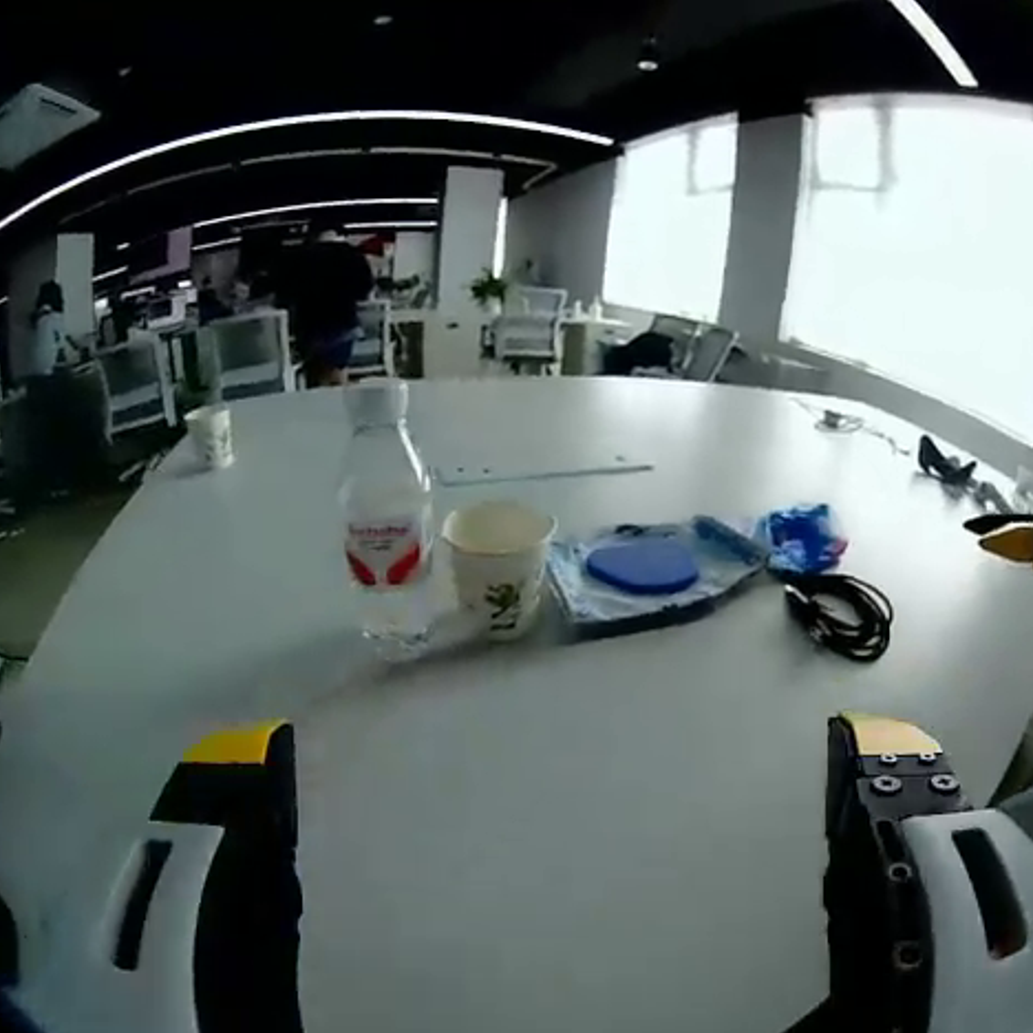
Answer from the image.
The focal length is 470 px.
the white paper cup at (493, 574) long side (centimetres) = 8.4
